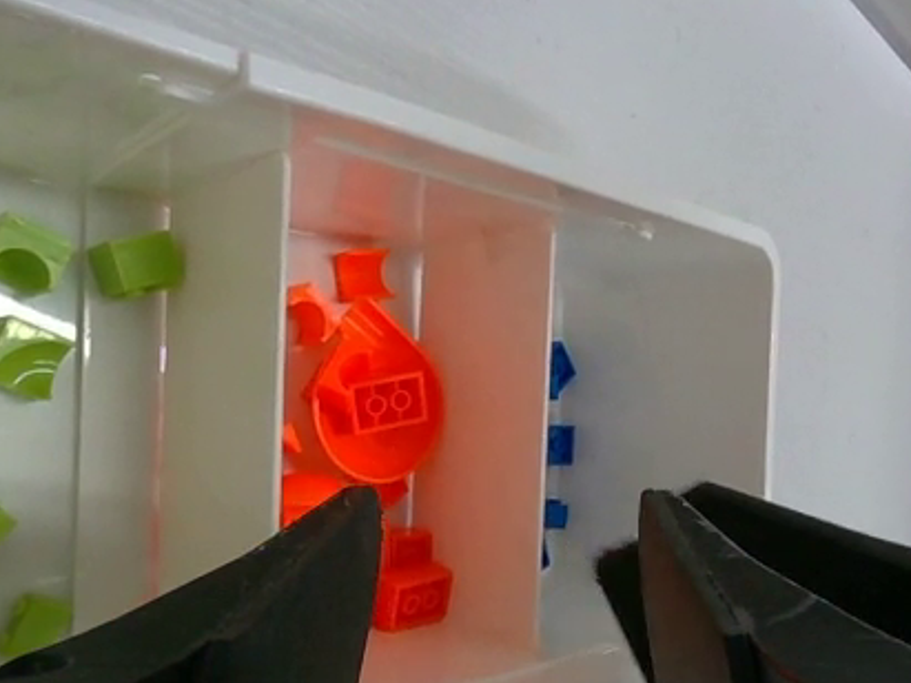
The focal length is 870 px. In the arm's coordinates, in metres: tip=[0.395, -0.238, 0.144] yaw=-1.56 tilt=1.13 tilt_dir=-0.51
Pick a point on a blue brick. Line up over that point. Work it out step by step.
Blue brick: at (566, 455)
Going straight down, the gripper lands at: (179, 475)
Error right in the image ≈ 0.150 m
Error up in the image ≈ 0.001 m
Image right, in the arm's axes = (cos(yaw), sin(yaw)) = (cos(-1.56), sin(-1.56)) = (0.011, -1.000)
Image up, in the arm's axes = (-sin(yaw), cos(yaw)) = (1.000, 0.011)
Move = error right × image right + error up × image up = 0.150 × (0.011, -1.000) + 0.001 × (1.000, 0.011) = (0.003, -0.150) m
Target = tip + move = (0.395, -0.238) + (0.003, -0.150) = (0.398, -0.388) m
Distance to move = √(0.003² + (-0.150)²) = 0.150 m
Lined up before moving (within 0.02 m)? 0.150 ≥ 0.02, so no
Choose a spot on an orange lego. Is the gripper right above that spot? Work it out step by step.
Orange lego: at (355, 267)
Going straight down, the gripper lands at: (179, 475)
Error right in the image ≈ 0.052 m
Error up in the image ≈ 0.063 m
Image right, in the arm's axes = (cos(yaw), sin(yaw)) = (cos(-1.56), sin(-1.56)) = (0.011, -1.000)
Image up, in the arm's axes = (-sin(yaw), cos(yaw)) = (1.000, 0.011)
Move = error right × image right + error up × image up = 0.052 × (0.011, -1.000) + 0.063 × (1.000, 0.011) = (0.064, -0.051) m
Target = tip + move = (0.395, -0.238) + (0.064, -0.051) = (0.459, -0.289) m
Distance to move = √(0.064² + (-0.051)²) = 0.082 m
Lined up (within 0.02 m)? 0.082 ≥ 0.02, so no
